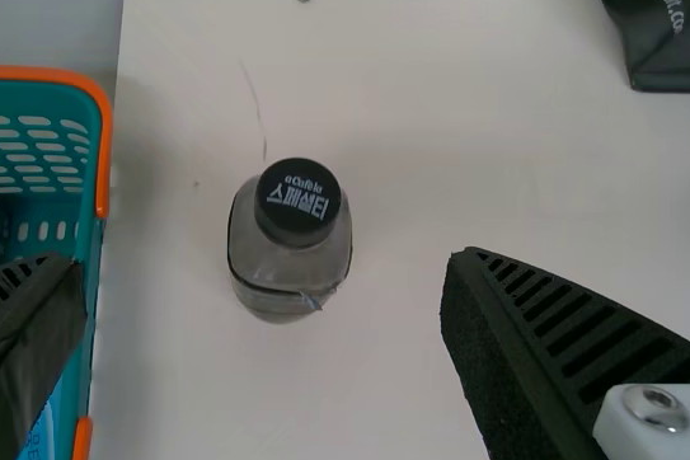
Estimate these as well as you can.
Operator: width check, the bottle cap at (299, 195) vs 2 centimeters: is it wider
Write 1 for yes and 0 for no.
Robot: 1
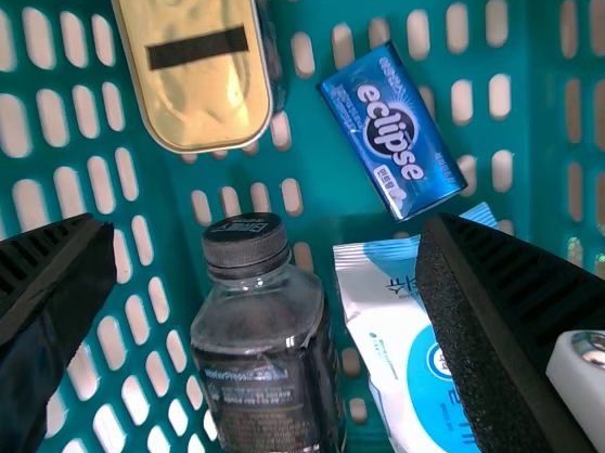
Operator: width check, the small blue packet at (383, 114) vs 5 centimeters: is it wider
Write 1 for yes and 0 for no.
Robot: 0
